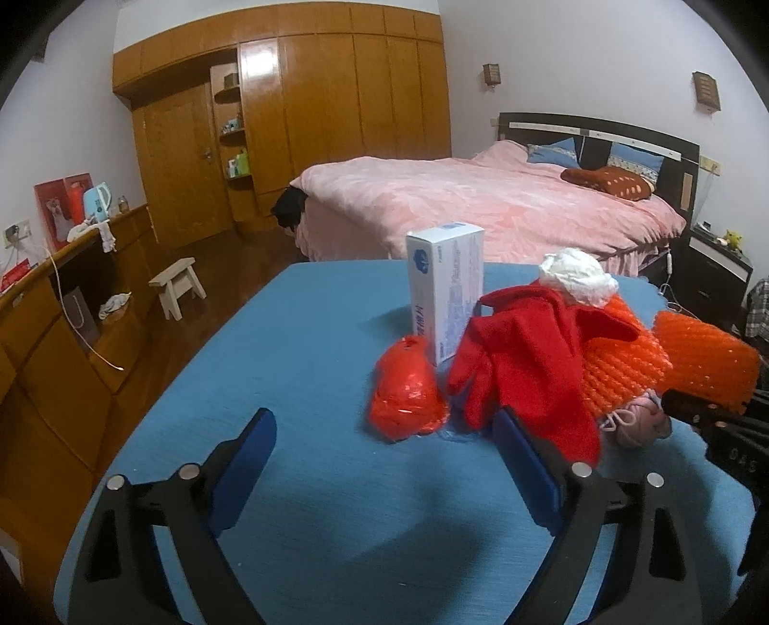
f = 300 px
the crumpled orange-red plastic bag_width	4 centimetres
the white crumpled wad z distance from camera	17 centimetres
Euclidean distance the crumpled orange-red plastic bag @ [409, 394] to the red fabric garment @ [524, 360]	7 centimetres
